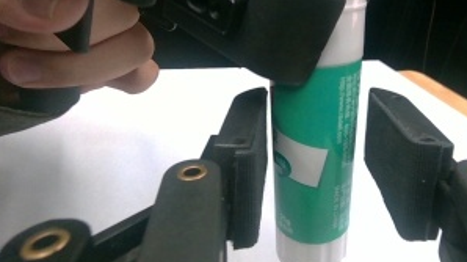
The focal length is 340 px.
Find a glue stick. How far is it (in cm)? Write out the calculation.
Position in the image: (315, 105)
Opposite edges: (271, 113), (356, 113)
Apparent span = 356 - 271 = 85 px
Physical span ~ 2.2 cm
Depth = focal length * physical span / apparent span = 340 * 2.2 / 85 = 8.8 cm
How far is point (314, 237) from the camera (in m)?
0.096
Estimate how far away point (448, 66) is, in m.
1.396
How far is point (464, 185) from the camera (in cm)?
6.3
